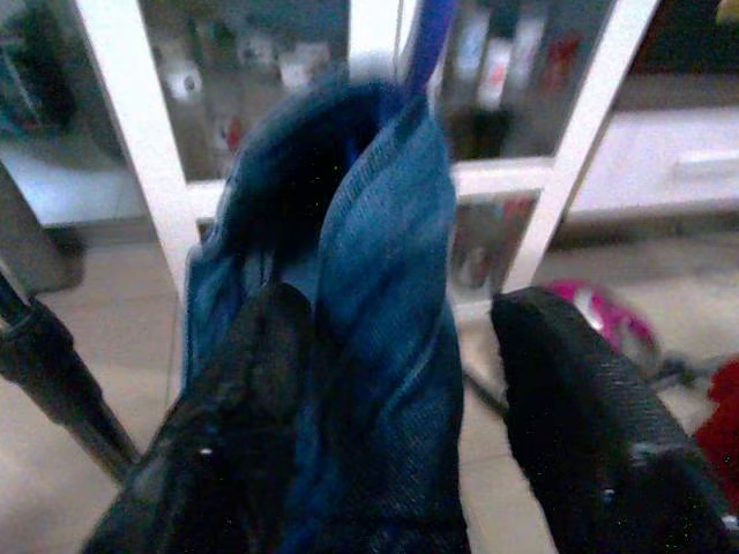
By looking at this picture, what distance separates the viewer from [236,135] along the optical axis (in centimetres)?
67.5

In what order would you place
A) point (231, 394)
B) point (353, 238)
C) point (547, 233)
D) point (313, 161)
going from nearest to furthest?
1. point (231, 394)
2. point (353, 238)
3. point (313, 161)
4. point (547, 233)

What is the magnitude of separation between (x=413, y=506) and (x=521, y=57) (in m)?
0.742

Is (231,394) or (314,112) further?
(314,112)

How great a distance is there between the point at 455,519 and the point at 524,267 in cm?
89.0

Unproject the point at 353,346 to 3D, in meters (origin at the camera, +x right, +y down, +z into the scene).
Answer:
(-0.003, 0.015, 0.093)

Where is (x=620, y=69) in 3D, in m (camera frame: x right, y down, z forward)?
(0.353, -0.284, 0.654)

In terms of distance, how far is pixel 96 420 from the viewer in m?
0.257

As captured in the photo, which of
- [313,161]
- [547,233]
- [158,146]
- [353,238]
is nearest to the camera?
[353,238]

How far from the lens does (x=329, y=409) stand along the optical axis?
9.6 cm

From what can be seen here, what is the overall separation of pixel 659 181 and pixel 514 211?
25.6cm

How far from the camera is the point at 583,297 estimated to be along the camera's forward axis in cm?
90.1

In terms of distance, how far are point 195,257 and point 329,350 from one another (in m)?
0.054

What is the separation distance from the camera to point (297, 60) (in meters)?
0.666

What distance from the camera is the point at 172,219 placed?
68.0 cm

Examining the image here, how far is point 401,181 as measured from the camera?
0.295 ft

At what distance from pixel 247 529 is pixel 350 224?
53 mm

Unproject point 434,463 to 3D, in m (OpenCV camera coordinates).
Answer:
(0.012, 0.035, 0.084)

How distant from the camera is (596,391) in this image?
6.6cm

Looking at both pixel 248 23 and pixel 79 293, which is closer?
pixel 248 23

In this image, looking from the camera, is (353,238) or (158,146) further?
(158,146)

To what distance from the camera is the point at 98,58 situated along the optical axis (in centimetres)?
51.6

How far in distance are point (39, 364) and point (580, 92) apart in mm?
718
